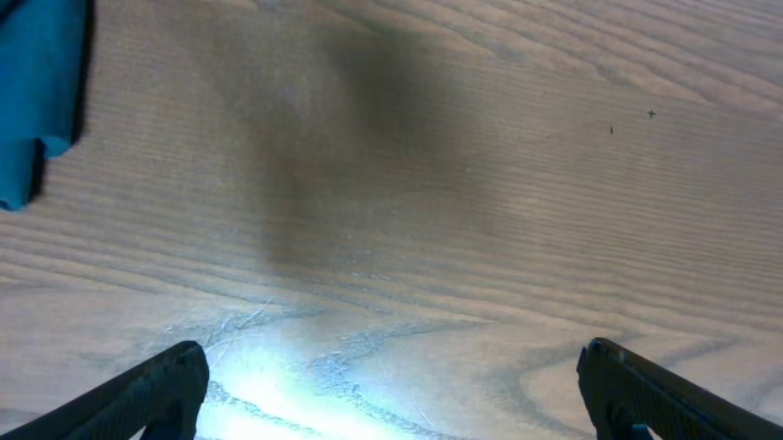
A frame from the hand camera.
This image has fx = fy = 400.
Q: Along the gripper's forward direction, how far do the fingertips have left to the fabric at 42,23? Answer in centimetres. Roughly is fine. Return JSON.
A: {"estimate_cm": 15}
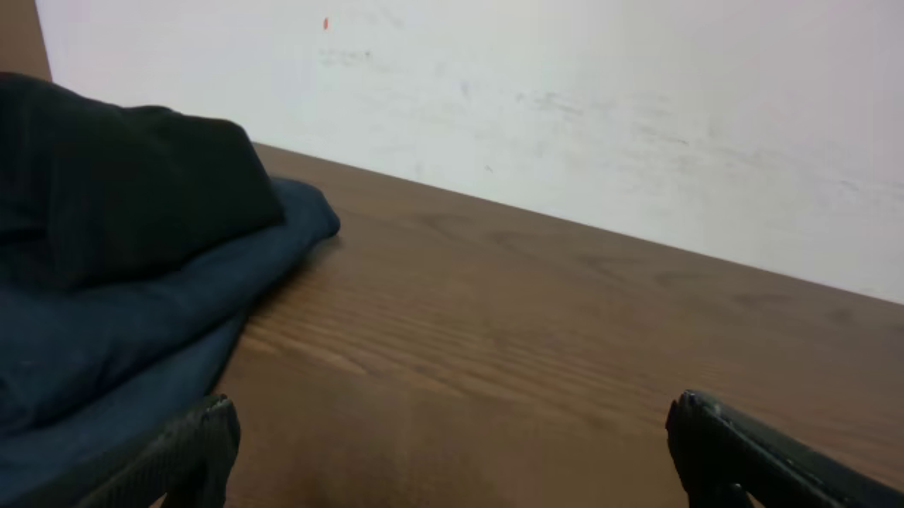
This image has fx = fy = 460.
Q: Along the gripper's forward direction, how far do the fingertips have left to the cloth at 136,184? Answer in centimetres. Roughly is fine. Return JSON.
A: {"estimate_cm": 18}
